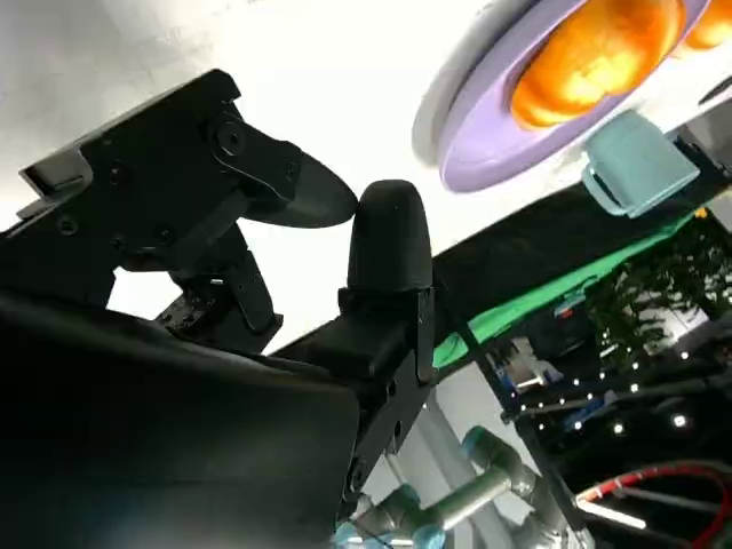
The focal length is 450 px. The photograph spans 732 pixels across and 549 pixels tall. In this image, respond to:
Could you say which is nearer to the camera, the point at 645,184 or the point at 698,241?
the point at 645,184

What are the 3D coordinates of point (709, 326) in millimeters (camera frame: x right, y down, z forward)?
(3197, 444, 4132)

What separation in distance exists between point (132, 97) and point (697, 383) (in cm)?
519.1

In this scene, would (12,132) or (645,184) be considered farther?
(645,184)

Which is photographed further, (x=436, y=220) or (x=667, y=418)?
(x=667, y=418)

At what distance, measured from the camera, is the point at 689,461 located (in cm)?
389.9

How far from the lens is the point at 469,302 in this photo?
3.010 feet

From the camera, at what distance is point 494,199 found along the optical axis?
51.0 cm

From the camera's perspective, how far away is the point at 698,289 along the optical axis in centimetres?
391.5

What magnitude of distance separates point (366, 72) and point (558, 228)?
882 mm

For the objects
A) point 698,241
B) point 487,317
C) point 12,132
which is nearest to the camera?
point 12,132

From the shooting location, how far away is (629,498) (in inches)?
165.37

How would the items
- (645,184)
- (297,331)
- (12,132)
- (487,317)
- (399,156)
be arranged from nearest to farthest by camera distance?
(12,132)
(399,156)
(645,184)
(297,331)
(487,317)

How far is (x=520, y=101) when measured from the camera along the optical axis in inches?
11.17

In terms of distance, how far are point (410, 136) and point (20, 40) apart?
205mm

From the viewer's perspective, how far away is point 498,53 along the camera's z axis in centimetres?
22.6

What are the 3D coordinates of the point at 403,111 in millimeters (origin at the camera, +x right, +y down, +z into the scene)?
(21, -96, 256)

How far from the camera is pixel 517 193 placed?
1.772 ft

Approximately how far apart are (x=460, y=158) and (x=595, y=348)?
14.310 feet

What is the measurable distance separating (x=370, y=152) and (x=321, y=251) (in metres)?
0.13

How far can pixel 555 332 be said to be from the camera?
3.77 meters

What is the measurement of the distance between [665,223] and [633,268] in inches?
136.73

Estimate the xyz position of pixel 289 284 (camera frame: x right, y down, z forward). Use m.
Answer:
(-0.072, 0.005, 0.424)
